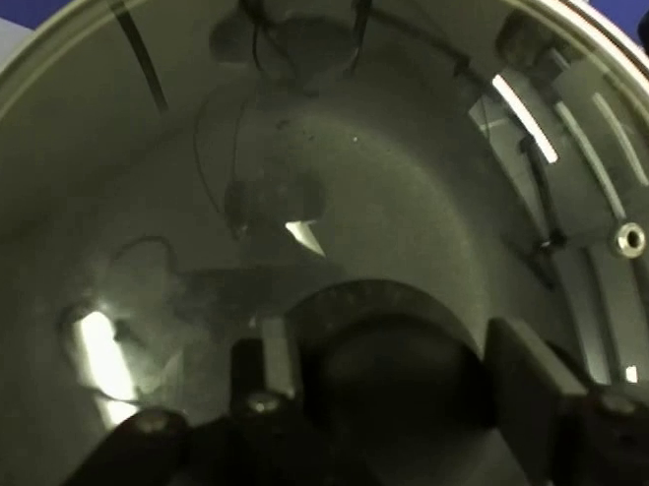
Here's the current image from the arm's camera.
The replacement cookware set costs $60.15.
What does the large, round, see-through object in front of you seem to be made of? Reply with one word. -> Glass
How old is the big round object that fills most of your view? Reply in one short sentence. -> I can't tell its age from the photo.
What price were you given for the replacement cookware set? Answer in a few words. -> It costs $60.15.
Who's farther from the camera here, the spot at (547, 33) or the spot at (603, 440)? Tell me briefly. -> Looks like the spot at (547, 33).
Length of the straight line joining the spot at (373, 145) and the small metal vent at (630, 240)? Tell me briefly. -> I'd say 100mm.
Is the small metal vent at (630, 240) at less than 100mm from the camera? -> no
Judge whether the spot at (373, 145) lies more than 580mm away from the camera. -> no
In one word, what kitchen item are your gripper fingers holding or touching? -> Lid
